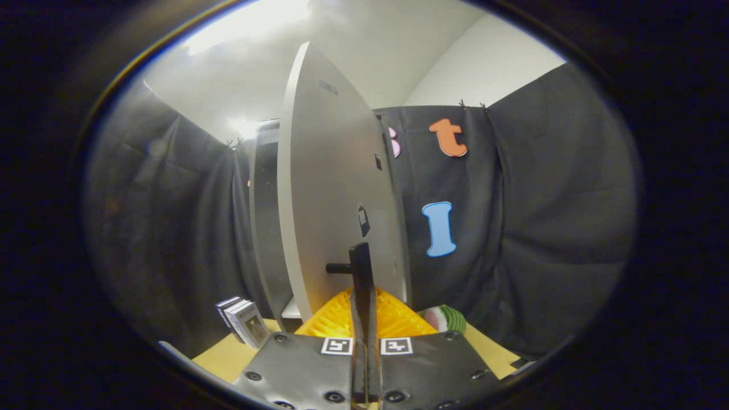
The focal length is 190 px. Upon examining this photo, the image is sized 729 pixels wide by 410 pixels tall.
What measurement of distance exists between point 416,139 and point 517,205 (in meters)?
0.66

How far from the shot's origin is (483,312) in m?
0.82

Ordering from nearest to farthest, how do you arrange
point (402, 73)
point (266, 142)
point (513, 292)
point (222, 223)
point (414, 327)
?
1. point (414, 327)
2. point (266, 142)
3. point (513, 292)
4. point (222, 223)
5. point (402, 73)

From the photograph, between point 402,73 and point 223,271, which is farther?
point 402,73

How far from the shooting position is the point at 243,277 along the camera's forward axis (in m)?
0.85

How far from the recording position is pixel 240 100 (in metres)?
1.30

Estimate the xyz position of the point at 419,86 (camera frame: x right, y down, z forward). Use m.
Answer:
(0.602, -1.730, 1.692)

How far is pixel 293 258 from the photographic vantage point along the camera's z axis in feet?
0.42

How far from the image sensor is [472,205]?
84.3 cm

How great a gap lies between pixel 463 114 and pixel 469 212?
67.8 centimetres

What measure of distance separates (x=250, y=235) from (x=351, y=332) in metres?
1.04

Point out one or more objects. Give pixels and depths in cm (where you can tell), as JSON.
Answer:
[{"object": "dark cabinet", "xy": [263, 217], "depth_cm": 42.8}, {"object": "cabinet door", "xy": [330, 187]}, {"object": "tan floor", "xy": [219, 359]}]

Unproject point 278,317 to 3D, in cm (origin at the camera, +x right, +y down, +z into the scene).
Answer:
(-24.1, 32.0, 37.8)

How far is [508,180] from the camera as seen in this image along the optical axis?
0.79 meters

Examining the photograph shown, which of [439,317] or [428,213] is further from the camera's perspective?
[428,213]

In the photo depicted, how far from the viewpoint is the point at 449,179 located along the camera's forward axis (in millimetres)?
866

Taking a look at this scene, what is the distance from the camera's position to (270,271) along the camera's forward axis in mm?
416

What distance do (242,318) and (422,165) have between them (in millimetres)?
1125
